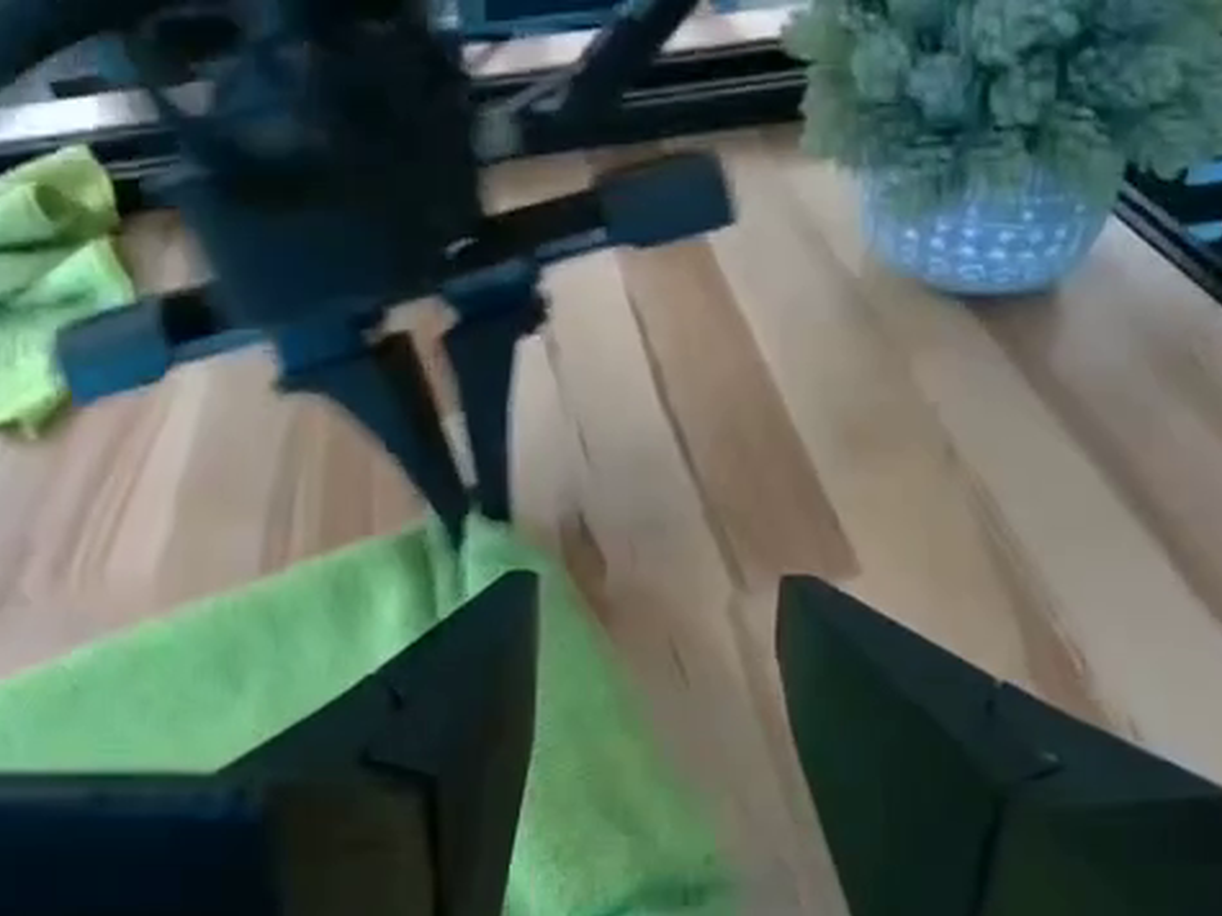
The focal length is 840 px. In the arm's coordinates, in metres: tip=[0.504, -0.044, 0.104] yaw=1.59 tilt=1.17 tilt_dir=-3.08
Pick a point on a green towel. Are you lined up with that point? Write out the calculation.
Green towel: at (165, 698)
Where the gripper would land, going straight down: (687, 884)
Error right in the image ≈ -0.129 m
Error up in the image ≈ 0.047 m
Image right, in the arm's axes = (cos(yaw), sin(yaw)) = (cos(1.59), sin(1.59)) = (-0.019, 1.000)
Image up, in the arm's axes = (-sin(yaw), cos(yaw)) = (-1.000, -0.019)
Move = error right · image right + error up · image up = -0.129 · (-0.019, 1.000) + 0.047 · (-1.000, -0.019) = (-0.045, -0.130) m
New position = tip + move = (0.504, -0.044) + (-0.045, -0.130) = (0.459, -0.174) m
Length of the move = √((-0.045)² + (-0.130)²) = 0.138 m
Lined up (within 0.02 m)? 0.138 ≥ 0.02, so no
